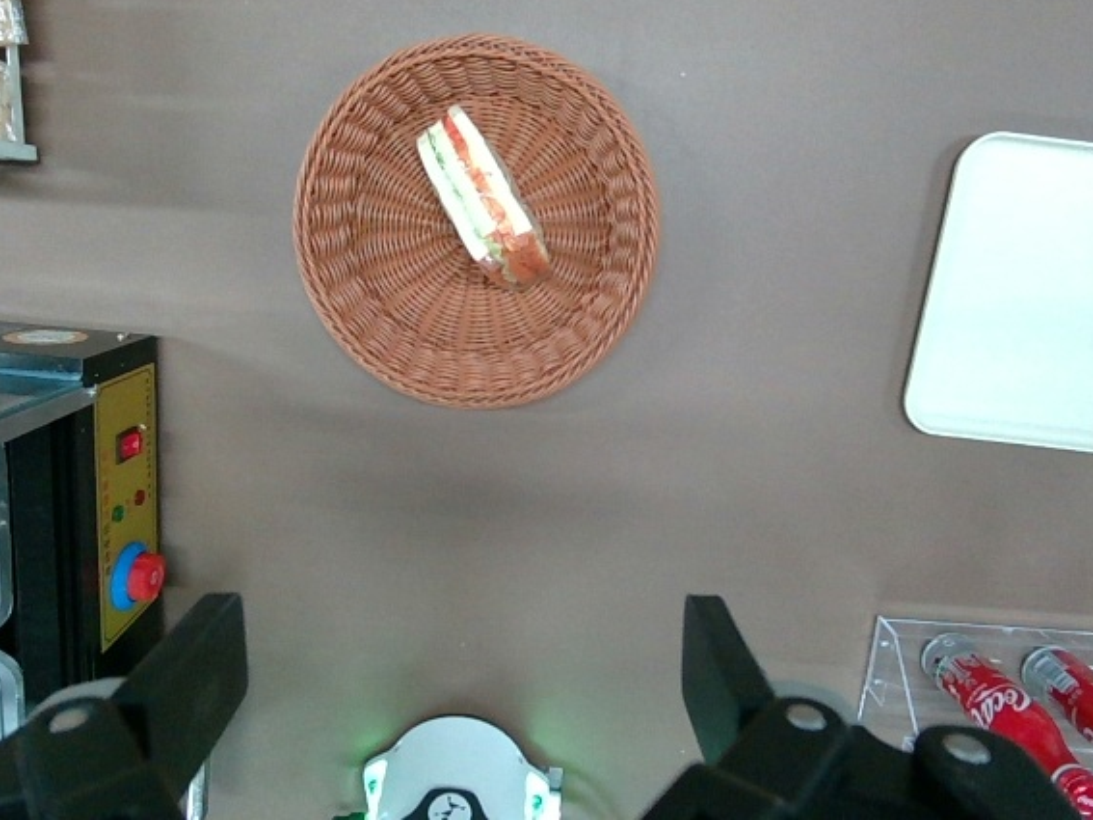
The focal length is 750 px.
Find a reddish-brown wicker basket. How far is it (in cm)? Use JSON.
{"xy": [367, 282], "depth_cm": 64.7}
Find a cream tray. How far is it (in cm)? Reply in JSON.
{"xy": [1039, 301], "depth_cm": 65.0}
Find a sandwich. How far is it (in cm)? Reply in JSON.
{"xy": [477, 199], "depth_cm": 53.7}
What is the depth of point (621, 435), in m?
0.69
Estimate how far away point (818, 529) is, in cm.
70.3
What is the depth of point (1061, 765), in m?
0.57
